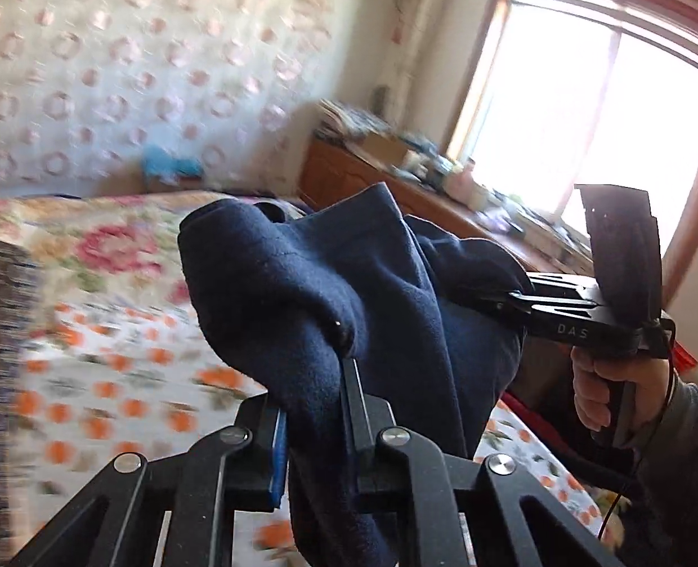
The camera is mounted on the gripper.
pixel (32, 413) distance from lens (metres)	0.178
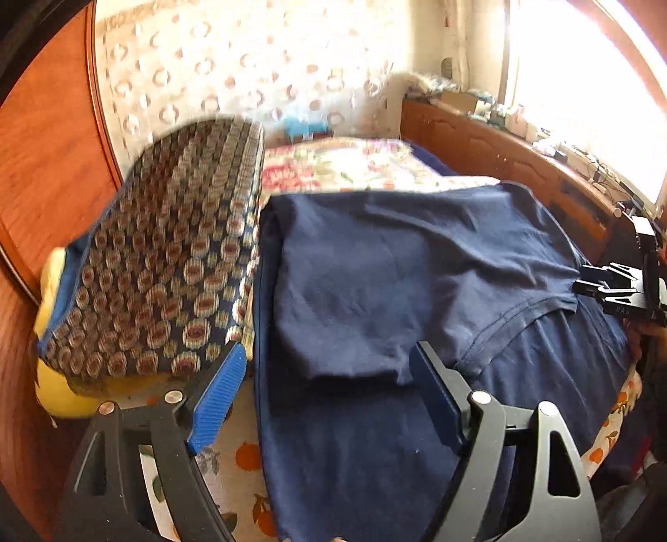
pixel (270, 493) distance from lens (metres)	0.108
